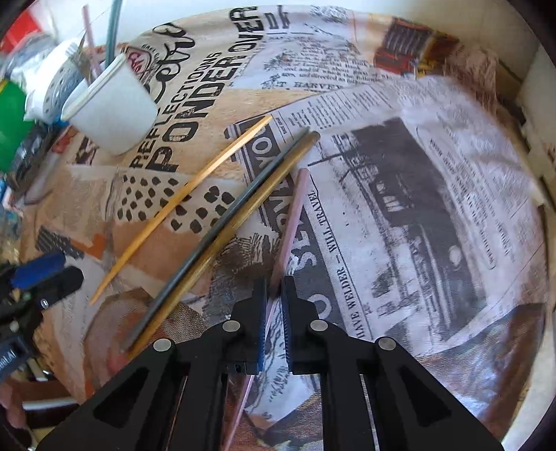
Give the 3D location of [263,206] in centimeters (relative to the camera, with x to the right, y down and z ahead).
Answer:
(-0.9, -1.3, 14.6)

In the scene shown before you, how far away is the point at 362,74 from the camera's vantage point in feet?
0.602

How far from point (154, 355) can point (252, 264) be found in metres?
0.084

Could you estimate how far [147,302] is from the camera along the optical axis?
136 millimetres

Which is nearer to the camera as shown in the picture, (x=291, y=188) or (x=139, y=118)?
(x=291, y=188)

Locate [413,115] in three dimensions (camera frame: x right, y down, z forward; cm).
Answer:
(12.7, -10.2, 15.7)

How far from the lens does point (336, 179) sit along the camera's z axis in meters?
0.145

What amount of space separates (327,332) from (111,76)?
9.72 inches

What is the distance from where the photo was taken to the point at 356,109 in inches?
6.52

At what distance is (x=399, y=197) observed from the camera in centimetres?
13.4

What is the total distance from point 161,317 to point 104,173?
18.7 centimetres

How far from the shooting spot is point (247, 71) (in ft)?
0.674

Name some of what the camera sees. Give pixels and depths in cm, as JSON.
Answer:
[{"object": "yellow chopstick", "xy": [176, 199], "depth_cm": 15.5}, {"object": "brown chopstick", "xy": [225, 236], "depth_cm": 13.9}, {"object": "pink chopstick", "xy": [294, 215], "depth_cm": 13.7}]

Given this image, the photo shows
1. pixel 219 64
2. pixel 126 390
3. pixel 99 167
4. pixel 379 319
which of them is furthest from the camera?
pixel 219 64

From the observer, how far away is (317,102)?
0.564 feet

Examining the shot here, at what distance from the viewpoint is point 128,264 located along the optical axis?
0.488 ft

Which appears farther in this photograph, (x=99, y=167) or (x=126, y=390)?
(x=99, y=167)

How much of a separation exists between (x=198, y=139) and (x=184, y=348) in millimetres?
171
